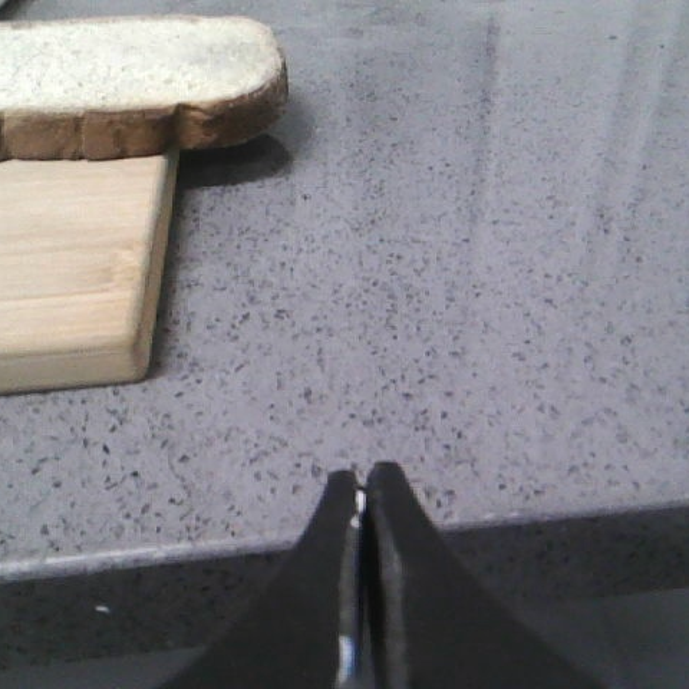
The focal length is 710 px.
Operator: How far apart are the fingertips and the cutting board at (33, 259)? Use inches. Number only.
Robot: 5.5
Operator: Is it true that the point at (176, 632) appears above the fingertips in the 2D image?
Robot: no
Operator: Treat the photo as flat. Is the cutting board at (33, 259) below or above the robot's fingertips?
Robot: above
